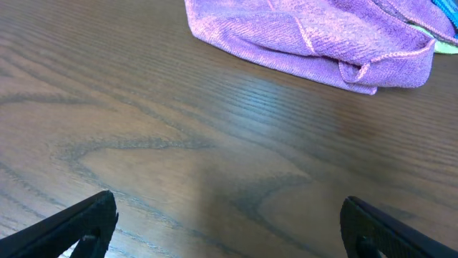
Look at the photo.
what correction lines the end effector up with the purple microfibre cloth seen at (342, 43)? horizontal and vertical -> right by 94 mm, up by 55 mm
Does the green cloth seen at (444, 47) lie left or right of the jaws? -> right
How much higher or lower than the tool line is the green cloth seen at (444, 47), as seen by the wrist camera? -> up by 48 mm
